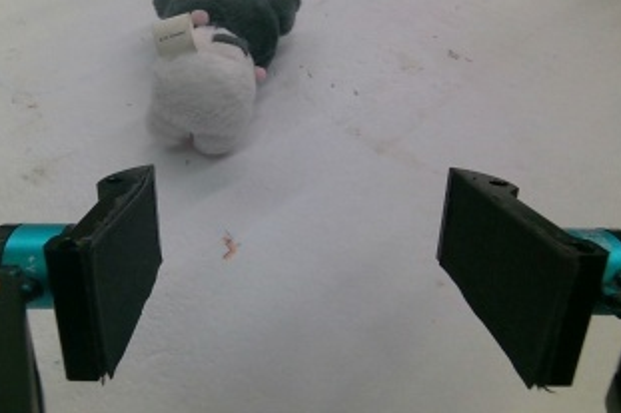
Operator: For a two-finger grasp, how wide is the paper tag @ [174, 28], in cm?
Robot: 1.6
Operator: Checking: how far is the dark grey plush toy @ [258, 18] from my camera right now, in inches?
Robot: 8.8
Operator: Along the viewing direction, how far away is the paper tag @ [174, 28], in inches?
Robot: 7.3
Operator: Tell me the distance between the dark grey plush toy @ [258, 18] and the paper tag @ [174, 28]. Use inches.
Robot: 2.2
